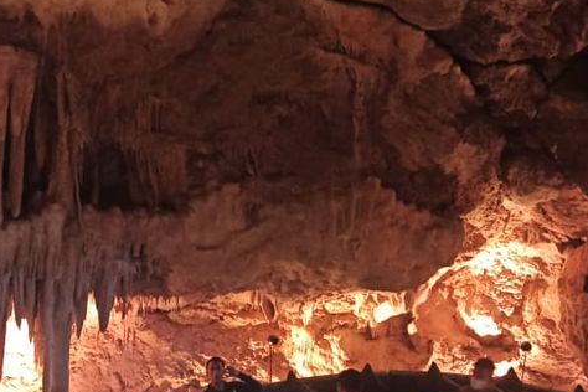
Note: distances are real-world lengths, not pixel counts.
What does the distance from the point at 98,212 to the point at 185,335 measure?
432 cm

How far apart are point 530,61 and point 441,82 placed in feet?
2.70

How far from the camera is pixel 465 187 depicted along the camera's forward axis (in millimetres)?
8269

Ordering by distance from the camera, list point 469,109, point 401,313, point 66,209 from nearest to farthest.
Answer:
point 66,209 < point 469,109 < point 401,313

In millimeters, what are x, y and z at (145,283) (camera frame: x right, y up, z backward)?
(-1310, -773, -7767)

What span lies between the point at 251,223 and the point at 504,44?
8.59 feet

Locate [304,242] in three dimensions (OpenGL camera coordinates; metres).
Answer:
(0.09, -0.40, -7.62)

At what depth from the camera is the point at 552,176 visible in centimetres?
826

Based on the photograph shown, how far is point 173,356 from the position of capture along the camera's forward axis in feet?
36.2

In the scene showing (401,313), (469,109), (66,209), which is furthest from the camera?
(401,313)

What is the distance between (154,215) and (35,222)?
40.4 inches

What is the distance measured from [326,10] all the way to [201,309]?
486 centimetres

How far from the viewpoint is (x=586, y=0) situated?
7106 millimetres

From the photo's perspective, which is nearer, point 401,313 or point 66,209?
point 66,209

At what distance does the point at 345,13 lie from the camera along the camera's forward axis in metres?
7.38

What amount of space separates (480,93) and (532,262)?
292 centimetres

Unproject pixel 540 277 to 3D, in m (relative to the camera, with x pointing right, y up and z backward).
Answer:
(2.84, -0.94, -10.45)

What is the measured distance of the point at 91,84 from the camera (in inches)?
281

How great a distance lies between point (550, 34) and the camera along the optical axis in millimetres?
7471

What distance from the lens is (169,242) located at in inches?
289

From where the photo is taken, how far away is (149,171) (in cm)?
745

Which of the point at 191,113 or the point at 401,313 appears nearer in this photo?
the point at 191,113

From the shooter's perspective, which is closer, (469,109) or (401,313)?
(469,109)
